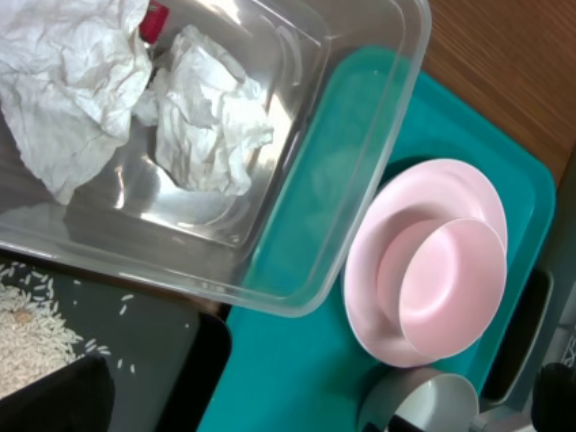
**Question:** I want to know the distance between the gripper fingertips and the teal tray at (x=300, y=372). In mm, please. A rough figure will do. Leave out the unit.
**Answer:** 280

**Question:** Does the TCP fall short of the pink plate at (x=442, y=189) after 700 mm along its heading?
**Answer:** nope

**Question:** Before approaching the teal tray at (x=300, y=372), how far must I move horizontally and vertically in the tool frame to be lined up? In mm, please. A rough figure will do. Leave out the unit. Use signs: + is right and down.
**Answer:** -19, 196

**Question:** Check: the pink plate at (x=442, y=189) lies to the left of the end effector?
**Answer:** nope

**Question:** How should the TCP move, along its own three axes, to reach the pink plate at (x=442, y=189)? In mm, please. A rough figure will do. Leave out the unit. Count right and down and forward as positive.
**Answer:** 104, 73, 295

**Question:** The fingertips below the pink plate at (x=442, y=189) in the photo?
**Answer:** yep

